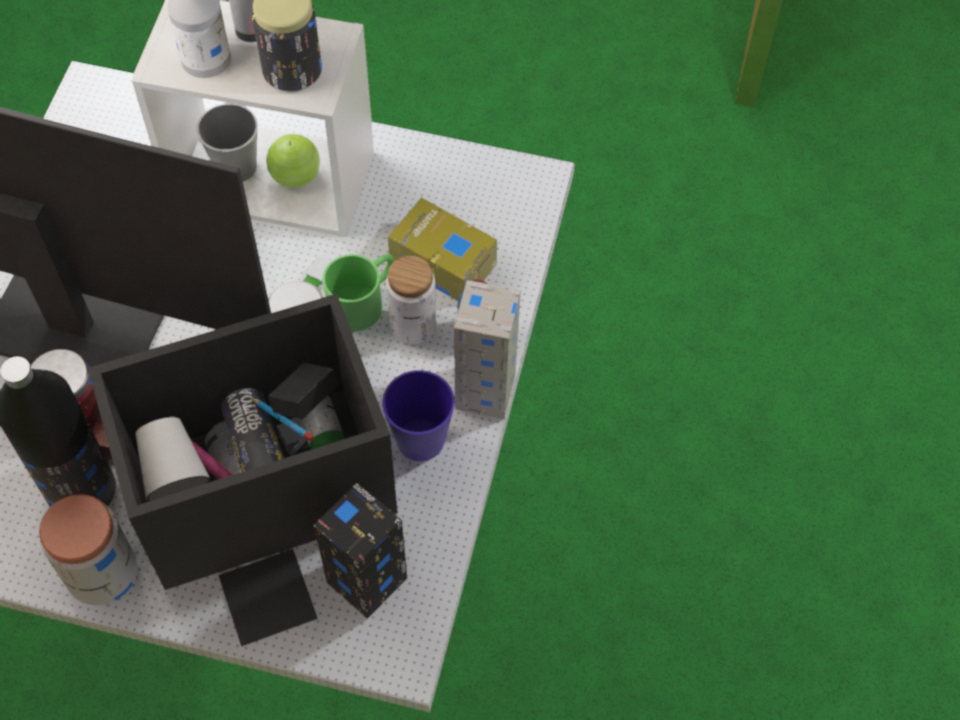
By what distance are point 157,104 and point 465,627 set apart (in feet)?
3.89

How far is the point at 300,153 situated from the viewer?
200.9 centimetres

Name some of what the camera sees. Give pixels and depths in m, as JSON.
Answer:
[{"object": "jar", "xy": [88, 549], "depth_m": 1.648}]

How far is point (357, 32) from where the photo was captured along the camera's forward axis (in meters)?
1.87

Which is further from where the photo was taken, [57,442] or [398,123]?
[398,123]

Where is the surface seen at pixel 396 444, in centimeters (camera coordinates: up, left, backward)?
(-10.9, 10.8, -187.6)

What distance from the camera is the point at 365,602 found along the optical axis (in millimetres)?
1711

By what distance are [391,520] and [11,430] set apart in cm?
43.3

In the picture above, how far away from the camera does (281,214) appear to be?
6.691 feet

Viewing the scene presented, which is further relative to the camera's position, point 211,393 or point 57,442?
point 211,393

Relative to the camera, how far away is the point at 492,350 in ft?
5.73

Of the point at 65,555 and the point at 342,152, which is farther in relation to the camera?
the point at 342,152

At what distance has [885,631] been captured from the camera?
8.742 feet

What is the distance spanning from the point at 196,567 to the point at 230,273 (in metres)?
0.36

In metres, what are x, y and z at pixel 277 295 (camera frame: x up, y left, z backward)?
(0.082, 0.258, -1.857)

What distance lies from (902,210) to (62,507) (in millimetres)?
2072

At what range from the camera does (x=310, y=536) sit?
1.79 meters

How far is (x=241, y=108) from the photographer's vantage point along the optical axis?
2.02 meters
